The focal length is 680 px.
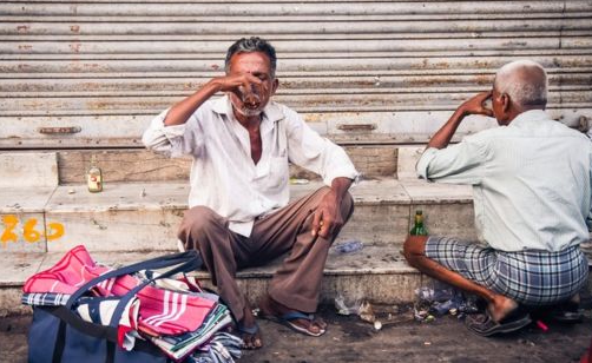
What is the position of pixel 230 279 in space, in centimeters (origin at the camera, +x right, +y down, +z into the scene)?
(-37, 56, 384)

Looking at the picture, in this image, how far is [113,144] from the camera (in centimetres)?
533

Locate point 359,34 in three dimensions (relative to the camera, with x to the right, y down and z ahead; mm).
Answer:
(503, -1174, 5452)

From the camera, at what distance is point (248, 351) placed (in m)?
3.79

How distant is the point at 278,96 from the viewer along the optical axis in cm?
547

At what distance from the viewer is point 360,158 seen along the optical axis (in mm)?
5452

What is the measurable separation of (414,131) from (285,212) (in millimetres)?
1895

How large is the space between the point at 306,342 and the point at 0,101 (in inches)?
122

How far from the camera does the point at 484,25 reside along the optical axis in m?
5.49

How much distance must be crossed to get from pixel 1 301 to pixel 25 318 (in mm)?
183

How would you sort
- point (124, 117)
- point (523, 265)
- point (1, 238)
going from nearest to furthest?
1. point (523, 265)
2. point (1, 238)
3. point (124, 117)

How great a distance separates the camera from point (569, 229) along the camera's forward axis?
377 centimetres

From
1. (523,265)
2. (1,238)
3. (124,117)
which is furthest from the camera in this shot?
(124,117)

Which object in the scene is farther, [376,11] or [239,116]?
[376,11]

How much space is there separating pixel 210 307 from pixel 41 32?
3.01 metres

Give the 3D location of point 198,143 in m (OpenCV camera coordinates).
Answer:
(-0.58, -0.23, 4.04)

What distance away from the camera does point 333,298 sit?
4346 mm

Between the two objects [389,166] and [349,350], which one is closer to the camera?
[349,350]

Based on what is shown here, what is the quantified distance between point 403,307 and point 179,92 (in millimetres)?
2413

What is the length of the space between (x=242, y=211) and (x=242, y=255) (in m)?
0.27

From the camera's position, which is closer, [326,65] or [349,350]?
[349,350]

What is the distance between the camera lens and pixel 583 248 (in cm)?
476

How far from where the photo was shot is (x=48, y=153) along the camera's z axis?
16.7 ft
